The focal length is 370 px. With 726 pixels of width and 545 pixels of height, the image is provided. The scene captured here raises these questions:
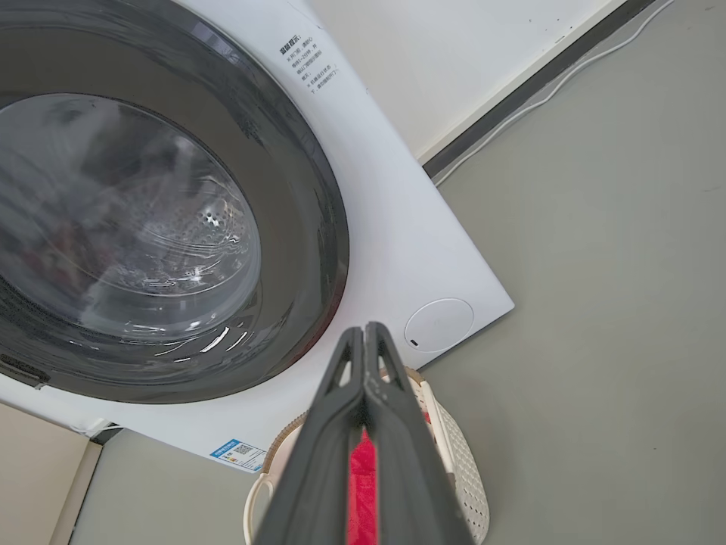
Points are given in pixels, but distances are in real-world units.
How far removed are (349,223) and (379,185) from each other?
54mm

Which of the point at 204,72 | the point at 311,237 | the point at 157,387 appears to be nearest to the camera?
the point at 204,72

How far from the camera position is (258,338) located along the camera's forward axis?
1.597 feet

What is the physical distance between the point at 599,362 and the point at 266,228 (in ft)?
1.451

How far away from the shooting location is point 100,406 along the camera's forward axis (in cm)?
55.1

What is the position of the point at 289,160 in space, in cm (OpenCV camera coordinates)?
(-6.6, -10.1, 33.4)

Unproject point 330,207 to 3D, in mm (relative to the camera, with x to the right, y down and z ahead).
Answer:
(-32, -63, 363)

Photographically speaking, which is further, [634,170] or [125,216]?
[634,170]

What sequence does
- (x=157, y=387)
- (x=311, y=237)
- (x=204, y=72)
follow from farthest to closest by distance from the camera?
1. (x=157, y=387)
2. (x=311, y=237)
3. (x=204, y=72)

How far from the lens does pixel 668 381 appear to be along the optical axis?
41.3 centimetres

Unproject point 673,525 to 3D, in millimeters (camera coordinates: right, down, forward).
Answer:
(302, 246, 349)

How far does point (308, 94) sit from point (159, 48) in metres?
0.124

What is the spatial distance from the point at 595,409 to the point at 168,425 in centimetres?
63.7

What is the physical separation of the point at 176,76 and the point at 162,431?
57.4 cm

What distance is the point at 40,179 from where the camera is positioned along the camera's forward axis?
372 millimetres

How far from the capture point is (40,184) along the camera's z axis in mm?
377

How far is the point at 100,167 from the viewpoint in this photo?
38.1cm

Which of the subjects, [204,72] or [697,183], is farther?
[697,183]

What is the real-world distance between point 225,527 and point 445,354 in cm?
60.8

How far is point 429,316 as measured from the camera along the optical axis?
1.761ft

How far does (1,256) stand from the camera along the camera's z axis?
0.400 metres

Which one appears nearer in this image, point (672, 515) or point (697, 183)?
point (672, 515)

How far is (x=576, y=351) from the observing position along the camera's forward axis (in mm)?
500
